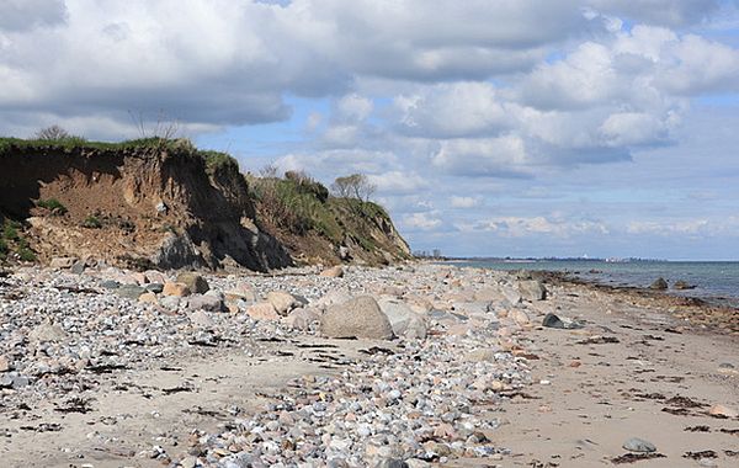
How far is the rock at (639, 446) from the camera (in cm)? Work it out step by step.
Edge pixels: (622, 444), (656, 448)
Real span ≈ 38.0 cm
Apparent span = √((656 − 622)² + (448 − 444)²) = 34 px
Focal length ≈ 770 px
Depth = focal length × real span / apparent span = 770 × 38.0 / 34 = 860.6 cm
